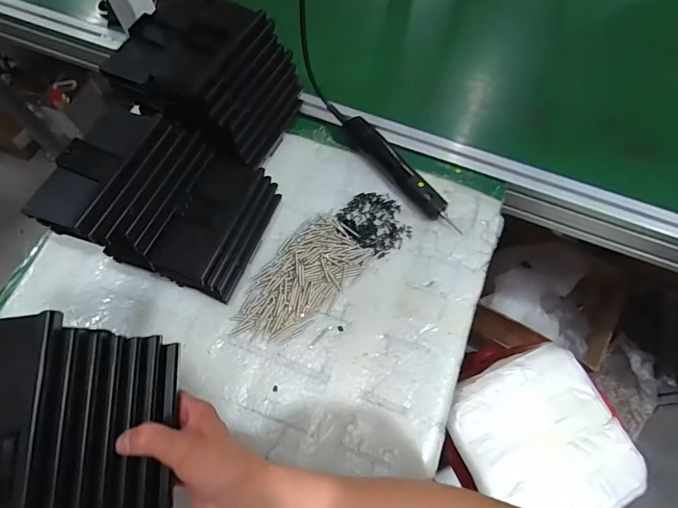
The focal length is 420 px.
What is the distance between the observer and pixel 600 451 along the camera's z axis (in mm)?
728

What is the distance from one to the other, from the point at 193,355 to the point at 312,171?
0.31m

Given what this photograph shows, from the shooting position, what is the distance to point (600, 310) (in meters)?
1.18

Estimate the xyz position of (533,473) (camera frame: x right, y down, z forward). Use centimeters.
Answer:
(33.1, 37.4, 71.5)

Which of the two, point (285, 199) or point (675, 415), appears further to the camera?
point (675, 415)

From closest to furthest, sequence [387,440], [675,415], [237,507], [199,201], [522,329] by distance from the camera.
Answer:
[237,507] < [387,440] < [199,201] < [522,329] < [675,415]

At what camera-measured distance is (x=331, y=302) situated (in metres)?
0.55

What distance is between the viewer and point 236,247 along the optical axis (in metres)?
0.53

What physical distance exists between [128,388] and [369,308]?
310 mm

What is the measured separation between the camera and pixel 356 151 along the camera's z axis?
2.141ft

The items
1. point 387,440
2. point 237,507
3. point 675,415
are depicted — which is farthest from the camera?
point 675,415

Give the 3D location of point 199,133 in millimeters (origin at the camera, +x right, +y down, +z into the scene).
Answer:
(-186, -161, 558)

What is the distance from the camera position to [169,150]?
0.53 metres

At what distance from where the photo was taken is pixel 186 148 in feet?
1.81

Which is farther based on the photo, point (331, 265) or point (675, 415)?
point (675, 415)

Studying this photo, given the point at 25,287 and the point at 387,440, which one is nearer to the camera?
the point at 387,440

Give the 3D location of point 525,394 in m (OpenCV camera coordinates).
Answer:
(0.340, 0.256, 0.764)

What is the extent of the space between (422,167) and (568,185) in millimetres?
225

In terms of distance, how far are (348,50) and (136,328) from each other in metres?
0.61

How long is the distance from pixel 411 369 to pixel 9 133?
1759mm

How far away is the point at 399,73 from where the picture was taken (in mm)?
817

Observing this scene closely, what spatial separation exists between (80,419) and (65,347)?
1.91 inches

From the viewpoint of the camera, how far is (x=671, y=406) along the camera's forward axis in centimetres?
116.6
